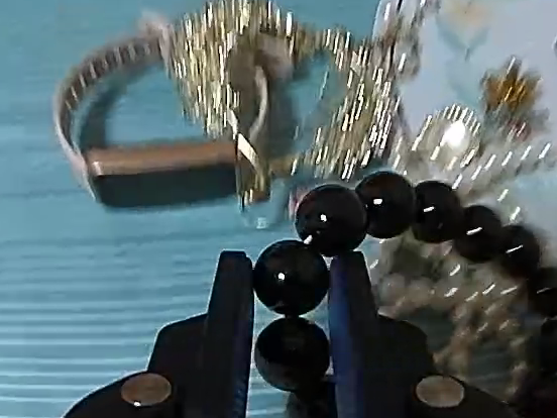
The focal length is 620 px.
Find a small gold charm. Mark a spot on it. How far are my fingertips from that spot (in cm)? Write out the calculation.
Where the fingertips would meet: at (277, 278), depth: about 13.1 cm
Small gold charm: at (515, 112), depth: about 19.9 cm
Forward = object depth - fingertip depth = 19.9 - 13.1 = 6.8 cm
Right of the fingertips: about 8.0 cm
Down from the fingertips: about -3.6 cm
Straight-line distance = sqrt(forward^2 + right^2 + down^2) = sqrt(6.8^2 + 8.0^2 + (-3.6)^2) = 11.1 cm
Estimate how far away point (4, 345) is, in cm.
15.8
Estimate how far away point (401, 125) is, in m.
0.198
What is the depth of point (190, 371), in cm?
9.1
